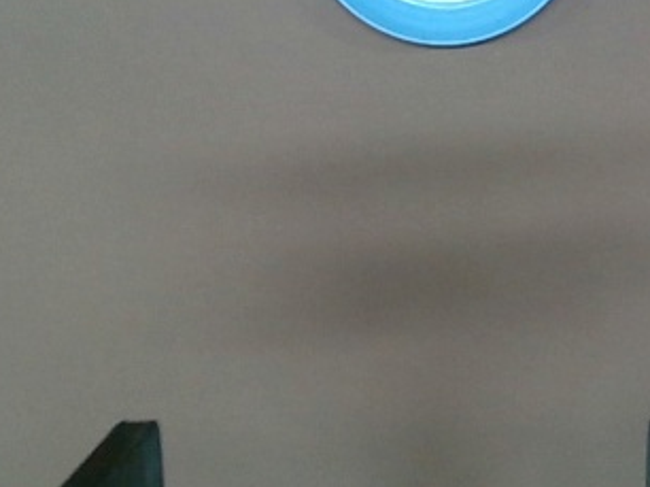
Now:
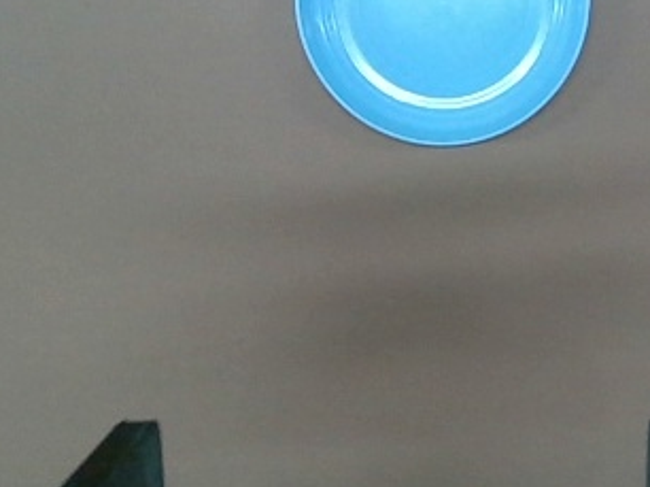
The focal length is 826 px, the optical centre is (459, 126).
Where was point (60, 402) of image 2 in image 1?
[69, 304]
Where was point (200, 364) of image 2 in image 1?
[205, 266]
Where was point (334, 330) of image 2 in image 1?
[337, 233]
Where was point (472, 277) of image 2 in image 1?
[474, 179]
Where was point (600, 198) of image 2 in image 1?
[601, 100]
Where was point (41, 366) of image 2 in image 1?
[49, 269]
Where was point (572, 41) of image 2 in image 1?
out of view
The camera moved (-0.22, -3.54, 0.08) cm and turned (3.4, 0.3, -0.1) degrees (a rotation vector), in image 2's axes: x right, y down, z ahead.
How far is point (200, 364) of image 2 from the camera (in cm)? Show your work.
Match in image 1: (205, 266)
Lens distortion: small
Without the rotation = (205, 266) rotated by (-3.4, -0.3, 0.1) degrees = (197, 317)
Disparity in y = 317 − 364 = -47 px
Pixels from centre = 317 − 126 = 191 px
Depth = (focal length × move down − pixels from centre × move ahead) / disparity = (826 × (-3.54) − 191 × 0.08) / (-47) = (-2924.04 − 15.28) / (-47) = -2939.32 / (-47) = 62.5 cm
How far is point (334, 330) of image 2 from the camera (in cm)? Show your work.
Match in image 1: (337, 233)
Lens distortion: small
Without the rotation = (337, 233) rotated by (-3.4, -0.3, 0.1) degrees = (331, 283)
Disparity in y = 283 − 330 = -47 px
Pixels from centre = 283 − 126 = 157 px
Depth = (focal length × move down − pixels from centre × move ahead) / disparity = (826 × (-3.54) − 157 × 0.08) / (-47) = (-2924.04 − 12.56) / (-47) = -2936.6 / (-47) = 62.5 cm
